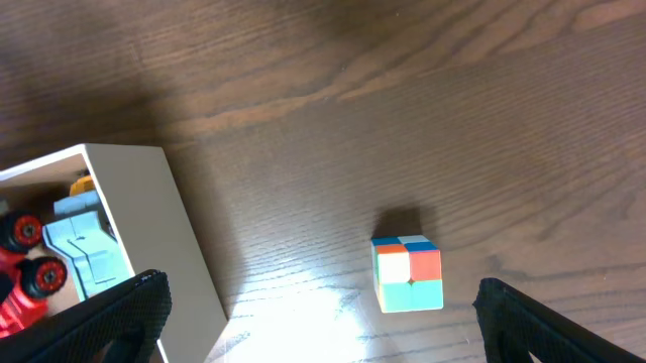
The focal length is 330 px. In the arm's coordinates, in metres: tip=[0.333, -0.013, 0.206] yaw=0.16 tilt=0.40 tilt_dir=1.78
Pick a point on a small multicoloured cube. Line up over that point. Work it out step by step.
Small multicoloured cube: pixel (407, 262)
Where the gripper would land: (326, 210)
Error right in the picture ~ 0.065 m
Error up in the picture ~ -0.036 m
Picture right, in the arm's axes = (cos(yaw), sin(yaw)) = (cos(0.16), sin(0.16)) = (0.987, 0.159)
Picture up, in the arm's axes = (-sin(yaw), cos(yaw)) = (-0.159, 0.987)
Move = error right * picture right + error up * picture up = 0.065 * (0.987, 0.159) + (-0.036) * (-0.159, 0.987) = (0.070, -0.025) m
New position = tip + move = (0.333, -0.013) + (0.070, -0.025) = (0.403, -0.038) m
Length of the move = sqrt(0.070**2 + (-0.025)**2) = 0.074 m
Lined up already (within 0.02 m)? 0.074 >= 0.02, so no
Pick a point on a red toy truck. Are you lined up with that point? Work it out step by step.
Red toy truck: pixel (32, 277)
Where the gripper would land: (326, 210)
Error right in the picture ~ -0.241 m
Error up in the picture ~ -0.051 m
Picture right, in the arm's axes = (cos(yaw), sin(yaw)) = (cos(0.16), sin(0.16)) = (0.987, 0.159)
Picture up, in the arm's axes = (-sin(yaw), cos(yaw)) = (-0.159, 0.987)
Move = error right * picture right + error up * picture up = -0.241 * (0.987, 0.159) + (-0.051) * (-0.159, 0.987) = (-0.230, -0.089) m
New position = tip + move = (0.333, -0.013) + (-0.230, -0.089) = (0.103, -0.102) m
Length of the move = sqrt((-0.230)**2 + (-0.089)**2) = 0.247 m
Lined up (within 0.02 m)? 0.247 >= 0.02, so no
